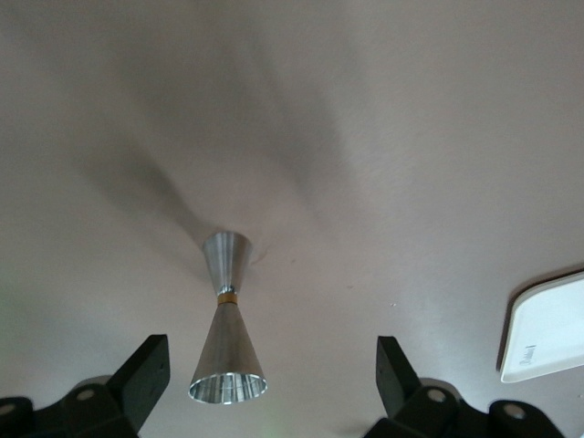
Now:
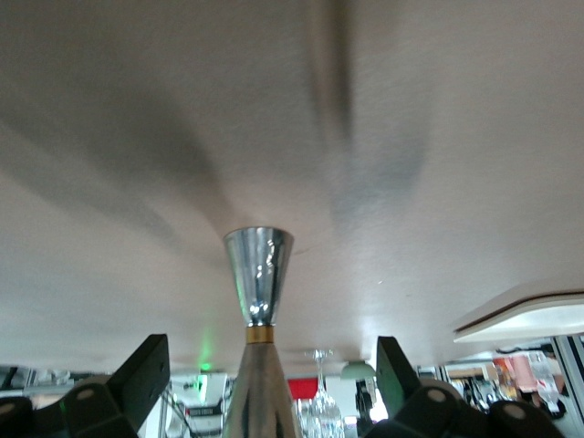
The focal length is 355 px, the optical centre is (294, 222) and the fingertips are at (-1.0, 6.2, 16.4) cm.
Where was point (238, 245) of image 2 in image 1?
[211, 244]
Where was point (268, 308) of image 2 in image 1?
[232, 279]
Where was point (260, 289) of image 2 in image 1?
[226, 268]
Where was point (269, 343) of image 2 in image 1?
[233, 303]
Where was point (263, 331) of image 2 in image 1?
[228, 294]
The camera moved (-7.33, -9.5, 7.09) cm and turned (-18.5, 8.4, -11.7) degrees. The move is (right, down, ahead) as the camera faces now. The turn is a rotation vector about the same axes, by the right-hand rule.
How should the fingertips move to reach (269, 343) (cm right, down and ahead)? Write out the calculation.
Match in image 1: (233, 303)
Lens distortion: small
Without the rotation = (233, 303) rotated by (18.5, -8.4, 11.7) degrees = (175, 169)
Shift in y = 169 − 343 = -174 px
Pixels from centre = 169 − 222 = -53 px
Depth = (focal length × move down − pixels from centre × move ahead) ÷ shift = (355 × (-9.5) − (-53) × 7.09) ÷ (-174) = (-3372.5 − (-375.77)) ÷ (-174) = -2996.73 ÷ (-174) = 17.2 cm
Right of the camera = (x − centre x) × depth ÷ focal length = (269 − 294) × 17.2 ÷ 355 = -1.2 cm
Down from the camera = (y − centre y) × depth ÷ focal length = (343 − 222) × 17.2 ÷ 355 = 5.9 cm
From the fingertips = (right, down, depth) − fingertips = (-1.2, 5.9, 17.2) − (-1.0, 6.2, 16.4) = (-0.2, -0.3, 0.8) cm
Would closing now pinch that exact spot? maybe
